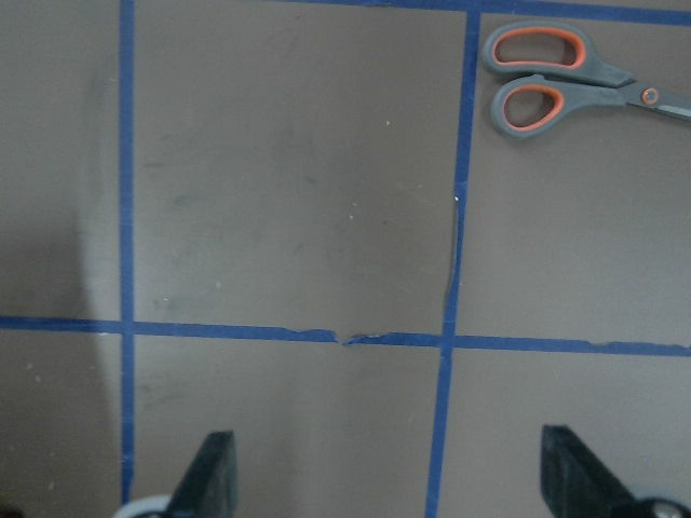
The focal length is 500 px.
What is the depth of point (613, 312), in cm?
37.8
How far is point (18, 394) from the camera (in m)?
0.376
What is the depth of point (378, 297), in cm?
37.2
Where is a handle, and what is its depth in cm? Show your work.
Pixel: (588, 69)
Edge pixels: (556, 75), (562, 24)
Apparent size = sqrt((562 - 556)^2 + (75 - 24)^2) = 51 px
True size: about 3.4 cm
Distance = focal length * true size / apparent size = 500 * 3.4 / 51 = 33.3 cm
